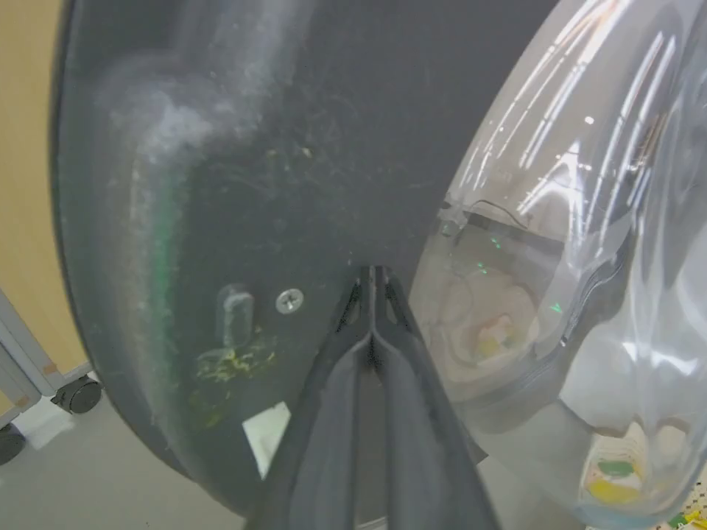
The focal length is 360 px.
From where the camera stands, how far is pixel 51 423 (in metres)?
0.673

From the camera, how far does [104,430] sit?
65.5 cm

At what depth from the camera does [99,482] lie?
57.6 centimetres

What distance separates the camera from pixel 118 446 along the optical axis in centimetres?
62.9

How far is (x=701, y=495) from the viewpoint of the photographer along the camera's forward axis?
0.407m

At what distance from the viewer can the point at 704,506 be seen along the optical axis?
40.8 cm
